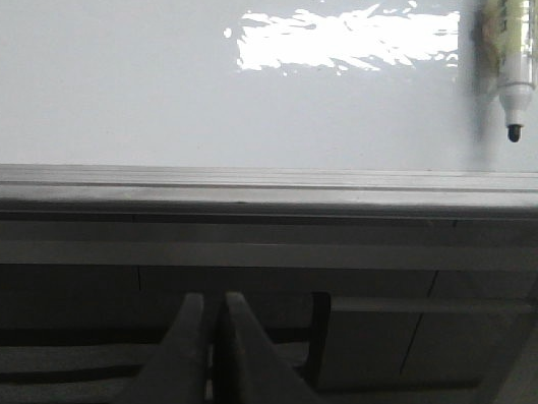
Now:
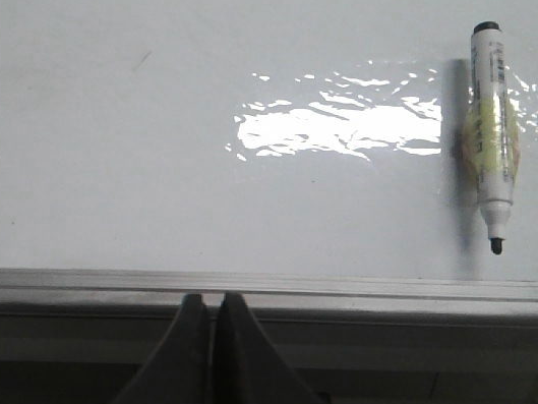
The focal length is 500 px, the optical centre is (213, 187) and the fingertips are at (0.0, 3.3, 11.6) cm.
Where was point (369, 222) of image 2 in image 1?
[378, 113]
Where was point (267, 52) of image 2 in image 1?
out of view
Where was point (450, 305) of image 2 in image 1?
[459, 197]
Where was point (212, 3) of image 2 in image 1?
out of view
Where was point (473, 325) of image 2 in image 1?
[482, 216]
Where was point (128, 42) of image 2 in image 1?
out of view
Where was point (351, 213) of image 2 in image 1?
[359, 104]
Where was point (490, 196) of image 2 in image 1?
[511, 80]
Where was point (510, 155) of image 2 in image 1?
[535, 34]
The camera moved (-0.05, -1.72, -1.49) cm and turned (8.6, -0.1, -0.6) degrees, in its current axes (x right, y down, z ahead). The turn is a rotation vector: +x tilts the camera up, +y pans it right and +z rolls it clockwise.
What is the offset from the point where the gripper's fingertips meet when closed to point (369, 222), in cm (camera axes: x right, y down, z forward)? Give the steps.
Match in image 1: (378, 113)
Lens distortion: small
With the camera's turn undone = (378, 113) rotated by (-8.6, 0.1, 0.6) degrees = (378, 190)
Shift in y = 190 - 222 = -32 px
Pixels from centre = 190 - 187 = 3 px
Depth = (focal length * move down - pixels from centre * move ahead) / shift = (500 * (-1.72) - 3 * (-1.49)) / (-32) = (-860 - (-4.47)) / (-32) = -855.53 / (-32) = 26.7 cm
Right of the camera = (x - centre x) * depth / focal length = (369 - 213) * 26.7 / 500 = 8.3 cm
Down from the camera = (y - centre y) * depth / focal length = (222 - 187) * 26.7 / 500 = 1.9 cm
Offset = (right, down, depth) - fingertips = (8.3, 1.9, 26.7) - (0.0, 3.3, 11.6) = (8.3, -1.4, 15.1) cm
Would the fingertips close on that exact spot? no
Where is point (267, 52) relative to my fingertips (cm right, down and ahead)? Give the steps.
Match in image 1: out of view, so can't triangulate
Estimated depth: about 30.0 cm
Right of the camera = (x - centre x) * depth / focal length = (267 - 213) * 30.0 / 500 = 3.2 cm
Down from the camera = (y - centre y) * depth / focal length = (52 - 187) * 30.0 / 500 = -8.1 cm
Offset = (right, down, depth) - fingertips = (3.2, -8.1, 30.0) - (0.0, 3.3, 11.6) = (3.2, -11.4, 18.4) cm
Would the fingertips close on that exact spot? no
